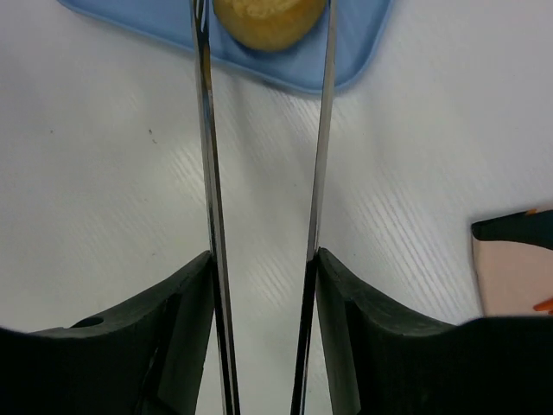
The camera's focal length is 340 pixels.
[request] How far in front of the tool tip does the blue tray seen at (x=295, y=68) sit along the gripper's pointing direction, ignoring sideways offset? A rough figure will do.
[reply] about 12 centimeters
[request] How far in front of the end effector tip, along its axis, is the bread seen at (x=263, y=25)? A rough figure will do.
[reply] about 11 centimeters
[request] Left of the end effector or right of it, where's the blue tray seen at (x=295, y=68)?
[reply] right
